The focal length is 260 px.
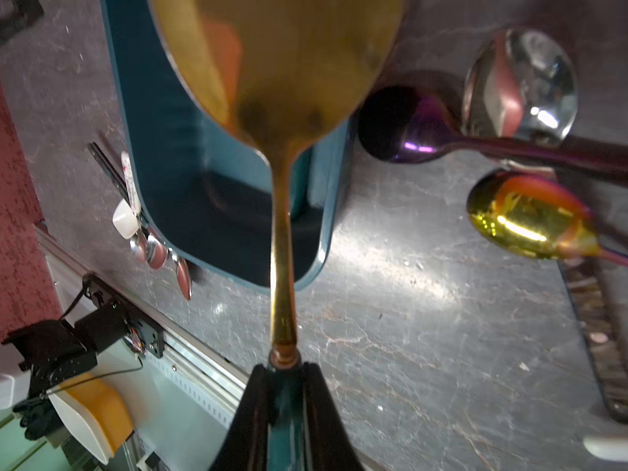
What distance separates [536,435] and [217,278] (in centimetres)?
29.8

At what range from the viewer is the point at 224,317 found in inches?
12.69

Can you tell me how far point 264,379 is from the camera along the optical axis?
8.4 cm

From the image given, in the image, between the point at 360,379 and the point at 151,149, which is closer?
the point at 151,149

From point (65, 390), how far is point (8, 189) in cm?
45.1

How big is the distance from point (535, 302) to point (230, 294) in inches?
10.39

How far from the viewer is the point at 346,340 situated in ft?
0.821

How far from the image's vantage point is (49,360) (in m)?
0.313

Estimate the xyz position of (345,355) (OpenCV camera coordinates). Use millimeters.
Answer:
(28, 106, 257)

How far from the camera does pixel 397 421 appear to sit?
26.0cm

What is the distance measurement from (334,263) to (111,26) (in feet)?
0.727

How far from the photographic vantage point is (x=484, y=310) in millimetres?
190

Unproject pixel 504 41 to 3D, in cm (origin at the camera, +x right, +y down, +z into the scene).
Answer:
(8.7, -8.4, 13.1)

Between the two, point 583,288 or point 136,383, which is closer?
point 583,288

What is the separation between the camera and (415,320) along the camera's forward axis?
213 mm

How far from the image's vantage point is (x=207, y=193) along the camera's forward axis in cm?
23.8

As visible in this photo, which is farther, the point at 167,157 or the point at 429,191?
the point at 167,157
